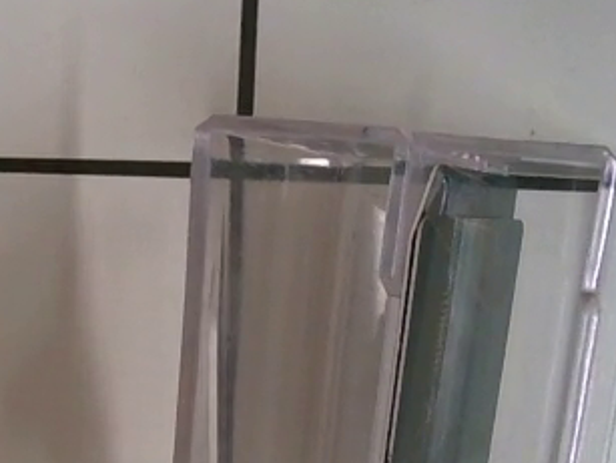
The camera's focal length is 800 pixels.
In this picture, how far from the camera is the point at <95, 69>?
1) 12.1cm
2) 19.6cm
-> 2
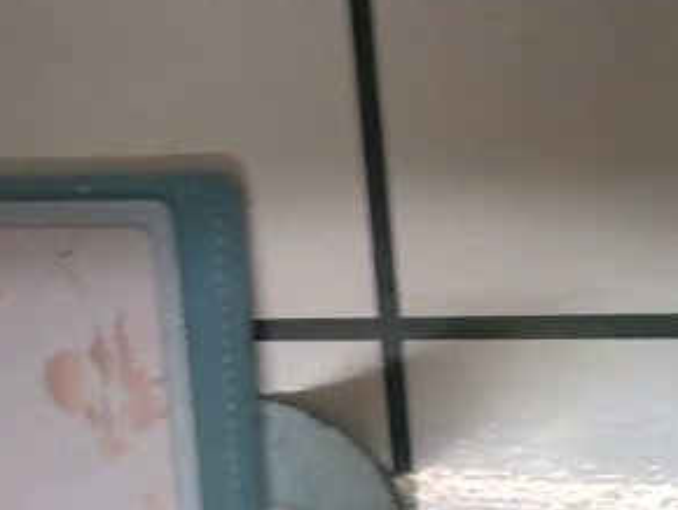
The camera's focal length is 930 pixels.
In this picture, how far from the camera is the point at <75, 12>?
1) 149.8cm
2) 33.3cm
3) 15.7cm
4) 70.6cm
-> 3
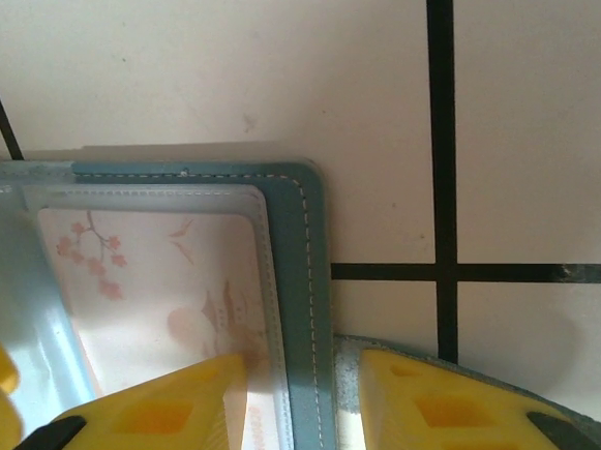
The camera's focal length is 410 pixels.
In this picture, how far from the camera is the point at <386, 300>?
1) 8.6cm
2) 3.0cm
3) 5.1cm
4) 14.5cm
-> 1
